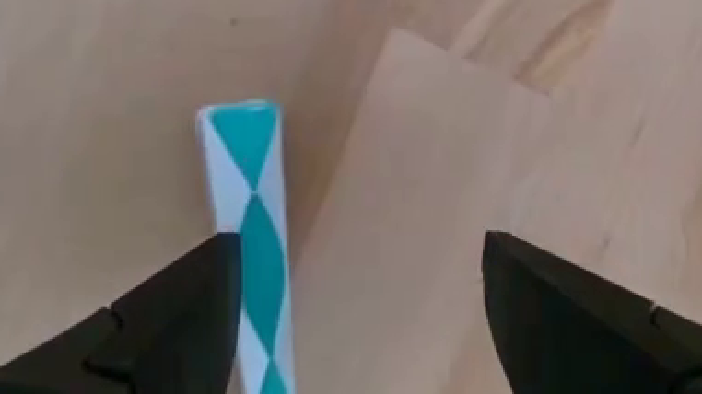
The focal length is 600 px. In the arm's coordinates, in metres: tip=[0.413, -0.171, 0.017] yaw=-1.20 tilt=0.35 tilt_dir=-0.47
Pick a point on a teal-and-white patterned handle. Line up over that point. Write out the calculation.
Teal-and-white patterned handle: at (247, 208)
Where the gripper would land: (332, 236)
Error right in the picture ≈ -0.019 m
Error up in the picture ≈ 0.009 m
Picture right, in the arm's axes = (cos(yaw), sin(yaw)) = (cos(-1.20), sin(-1.20)) = (0.362, -0.932)
Picture up, in the arm's axes = (-sin(yaw), cos(yaw)) = (0.932, 0.362)
Move = error right · picture right + error up · picture up = -0.019 · (0.362, -0.932) + 0.009 · (0.932, 0.362) = (0.002, 0.021) m
Target = tip + move = (0.413, -0.171) + (0.002, 0.021) = (0.415, -0.150) m
Length of the move = √(0.002² + 0.021²) = 0.021 m
Lined up to begin with (within 0.02 m)? 0.021 ≥ 0.02, so no
